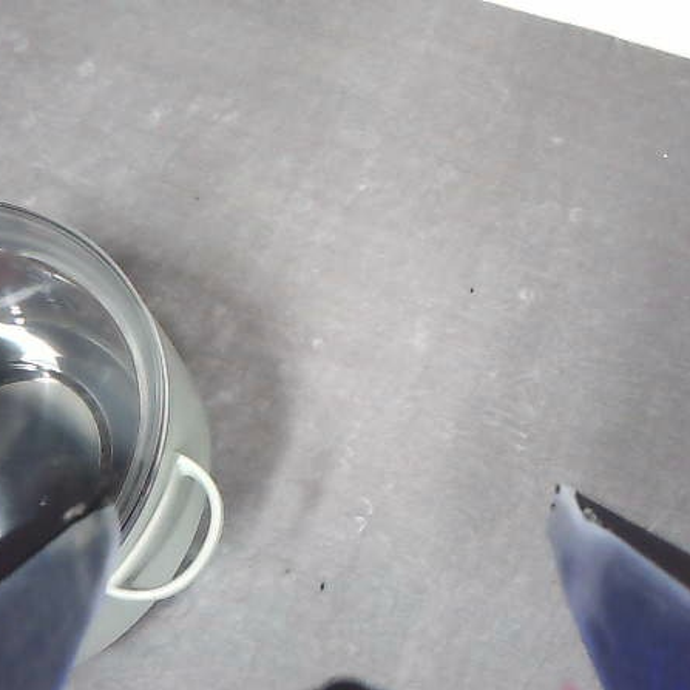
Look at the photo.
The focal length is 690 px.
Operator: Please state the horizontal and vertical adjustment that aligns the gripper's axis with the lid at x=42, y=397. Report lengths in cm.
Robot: Shift 19.0 cm left and 11.0 cm down.
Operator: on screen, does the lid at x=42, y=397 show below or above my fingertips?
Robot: In the photo, the lid at x=42, y=397 is above the fingertips.
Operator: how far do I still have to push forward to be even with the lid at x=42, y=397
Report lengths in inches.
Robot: 11.9 in ahead.
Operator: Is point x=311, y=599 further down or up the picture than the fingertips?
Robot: Point x=311, y=599 is further down in the picture.
